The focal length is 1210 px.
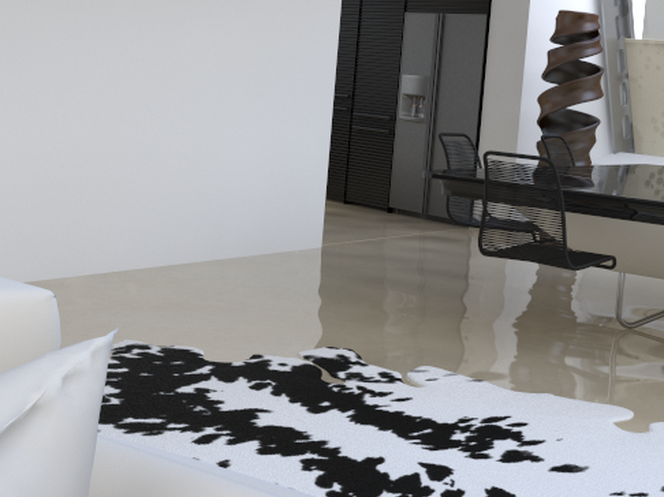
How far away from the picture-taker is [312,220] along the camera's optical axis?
8239mm

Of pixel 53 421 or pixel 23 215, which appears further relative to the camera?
pixel 23 215

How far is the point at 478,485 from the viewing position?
11.8ft

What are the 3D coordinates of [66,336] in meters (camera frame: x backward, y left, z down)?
(-5.19, 1.10, 0.36)

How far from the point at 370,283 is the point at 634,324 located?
1592 millimetres

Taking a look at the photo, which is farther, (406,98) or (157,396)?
(406,98)

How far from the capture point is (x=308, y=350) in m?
5.19

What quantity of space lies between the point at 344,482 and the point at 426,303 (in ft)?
9.99

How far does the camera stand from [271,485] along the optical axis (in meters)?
1.47

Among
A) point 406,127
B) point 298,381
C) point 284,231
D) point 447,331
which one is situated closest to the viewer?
point 298,381

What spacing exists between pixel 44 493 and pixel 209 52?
6.57 metres

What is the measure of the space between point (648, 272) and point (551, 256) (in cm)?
103

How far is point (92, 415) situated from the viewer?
817 millimetres

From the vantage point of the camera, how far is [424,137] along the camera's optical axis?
34.4ft

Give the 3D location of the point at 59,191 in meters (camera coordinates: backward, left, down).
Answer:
(-6.41, 1.40, -0.30)

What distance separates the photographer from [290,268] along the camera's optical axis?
7386 mm

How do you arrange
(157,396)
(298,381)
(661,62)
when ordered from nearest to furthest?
(157,396)
(298,381)
(661,62)

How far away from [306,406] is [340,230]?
514 cm

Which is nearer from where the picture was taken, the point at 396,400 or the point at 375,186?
the point at 396,400

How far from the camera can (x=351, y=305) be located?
6.34 meters

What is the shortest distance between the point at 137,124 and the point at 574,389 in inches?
121

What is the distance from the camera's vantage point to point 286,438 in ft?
12.9

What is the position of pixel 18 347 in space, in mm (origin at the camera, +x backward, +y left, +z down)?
(-1661, 413, 129)
